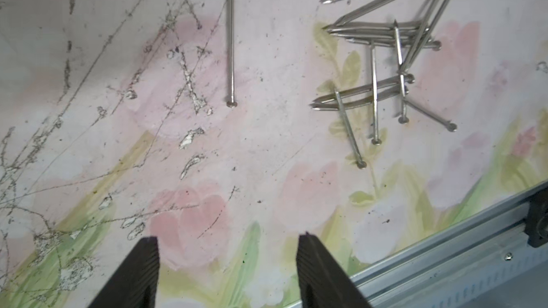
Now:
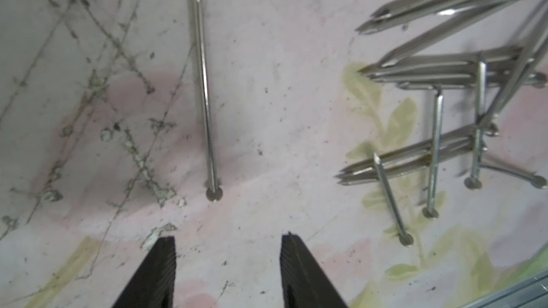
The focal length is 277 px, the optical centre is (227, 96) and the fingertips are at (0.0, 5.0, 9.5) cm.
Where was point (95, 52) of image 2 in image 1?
out of view
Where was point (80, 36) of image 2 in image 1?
out of view
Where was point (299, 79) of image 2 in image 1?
[286, 30]
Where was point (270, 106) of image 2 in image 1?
[268, 46]
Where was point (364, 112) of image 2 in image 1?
[327, 58]
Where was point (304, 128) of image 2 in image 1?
[289, 64]
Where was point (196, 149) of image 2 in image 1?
[222, 71]
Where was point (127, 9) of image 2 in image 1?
out of view
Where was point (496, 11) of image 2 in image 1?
out of view
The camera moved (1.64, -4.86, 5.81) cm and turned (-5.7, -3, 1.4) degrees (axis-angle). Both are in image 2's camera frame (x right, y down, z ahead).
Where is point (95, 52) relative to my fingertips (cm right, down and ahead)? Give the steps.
In image 1: out of view, so can't triangulate
Estimated depth ~ 8.2 cm
Right of the camera = (x - centre x) * depth / focal length = (95 - 227) * 8.2 / 277 = -3.9 cm
Down from the camera = (y - centre y) * depth / focal length = (52 - 96) * 8.2 / 277 = -1.3 cm
From the fingertips = (right, down, depth) - fingertips = (-3.9, -1.3, 8.2) - (0.0, 5.0, 9.5) = (-3.9, -6.3, -1.3) cm
Between the fingers? no
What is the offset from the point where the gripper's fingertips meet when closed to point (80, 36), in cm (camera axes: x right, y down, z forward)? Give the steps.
In image 1: out of view, so can't triangulate
Estimated depth ~ 8.0 cm
Right of the camera = (x - centre x) * depth / focal length = (80 - 227) * 8.0 / 277 = -4.2 cm
Down from the camera = (y - centre y) * depth / focal length = (36 - 96) * 8.0 / 277 = -1.7 cm
From the fingertips = (right, down, depth) - fingertips = (-4.2, -1.7, 8.0) - (0.0, 5.0, 9.5) = (-4.2, -6.7, -1.5) cm
Between the fingers? no
